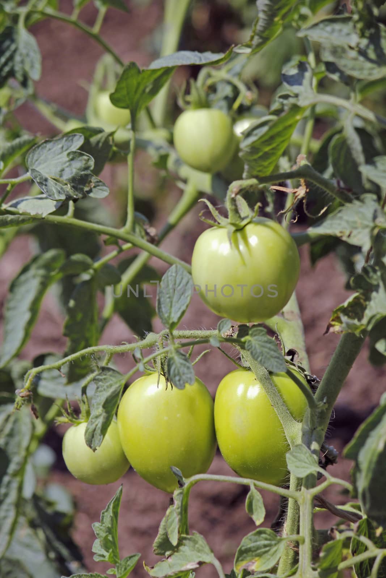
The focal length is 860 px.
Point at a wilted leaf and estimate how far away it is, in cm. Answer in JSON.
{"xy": [104, 405], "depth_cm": 48.0}
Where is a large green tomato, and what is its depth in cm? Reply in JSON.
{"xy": [166, 430], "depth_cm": 50.5}
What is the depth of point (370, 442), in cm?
41.3
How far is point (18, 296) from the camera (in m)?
0.72
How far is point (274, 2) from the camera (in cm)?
51.0
